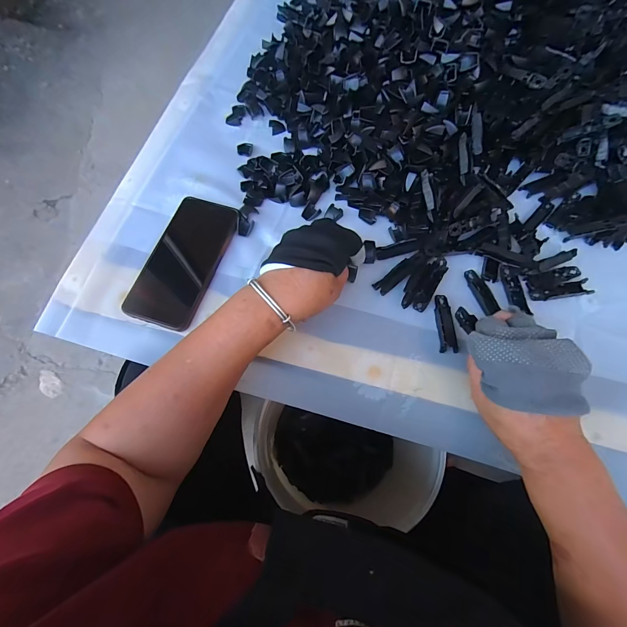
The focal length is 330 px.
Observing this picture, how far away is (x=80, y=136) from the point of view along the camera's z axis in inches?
40.74

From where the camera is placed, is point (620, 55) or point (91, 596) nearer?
point (91, 596)

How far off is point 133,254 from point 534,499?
0.464 meters

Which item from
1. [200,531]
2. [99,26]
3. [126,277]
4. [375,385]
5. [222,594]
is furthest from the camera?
[99,26]

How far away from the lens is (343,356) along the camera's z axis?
35.1cm

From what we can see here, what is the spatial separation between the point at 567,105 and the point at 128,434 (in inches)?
24.01

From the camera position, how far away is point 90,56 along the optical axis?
1.162 meters

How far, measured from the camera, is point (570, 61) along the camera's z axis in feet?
1.373

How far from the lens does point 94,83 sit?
44.66 inches

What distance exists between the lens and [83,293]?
0.378m

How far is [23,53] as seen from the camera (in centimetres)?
112.8

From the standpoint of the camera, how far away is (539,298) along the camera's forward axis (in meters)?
0.374

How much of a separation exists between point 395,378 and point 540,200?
0.307 m

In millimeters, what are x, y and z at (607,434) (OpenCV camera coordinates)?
(286, 117, 323)

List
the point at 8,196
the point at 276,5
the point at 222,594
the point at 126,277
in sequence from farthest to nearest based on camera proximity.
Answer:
the point at 8,196, the point at 276,5, the point at 126,277, the point at 222,594

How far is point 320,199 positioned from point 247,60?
0.947ft

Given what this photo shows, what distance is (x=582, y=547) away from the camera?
0.790ft

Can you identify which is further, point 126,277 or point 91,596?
point 126,277

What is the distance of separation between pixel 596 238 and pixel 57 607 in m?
0.566

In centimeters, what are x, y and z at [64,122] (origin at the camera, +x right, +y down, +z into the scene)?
(-79.9, -61.5, 105.4)

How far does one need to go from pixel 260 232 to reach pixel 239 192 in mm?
65

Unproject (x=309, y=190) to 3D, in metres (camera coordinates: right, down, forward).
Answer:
(-0.006, -0.155, 0.417)
